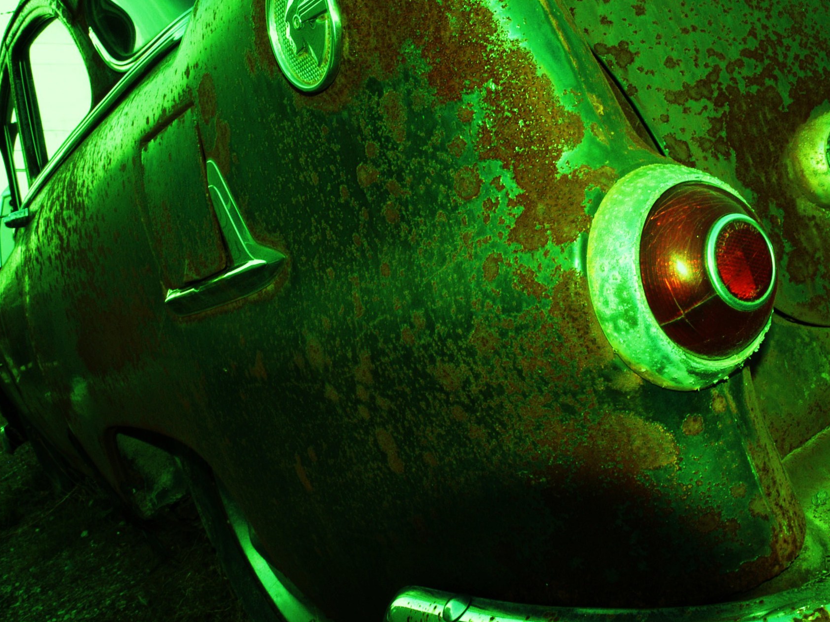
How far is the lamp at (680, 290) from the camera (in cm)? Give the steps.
Edge pixels: (680, 164), (680, 390)
Real span ≈ 15.3 cm
Apparent span = 390 − 164 = 226 px
Focal length ≈ 920 px
Depth = focal length × real span ÷ apparent span = 920 × 15.3 ÷ 226 = 62.3 cm
